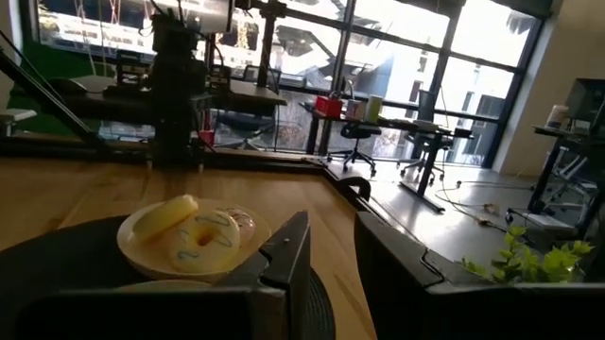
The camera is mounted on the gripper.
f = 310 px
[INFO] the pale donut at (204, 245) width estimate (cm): 8.2
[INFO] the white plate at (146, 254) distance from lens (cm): 37.7
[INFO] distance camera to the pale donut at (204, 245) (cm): 37.1
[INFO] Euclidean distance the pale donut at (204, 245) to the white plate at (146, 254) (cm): 7.7
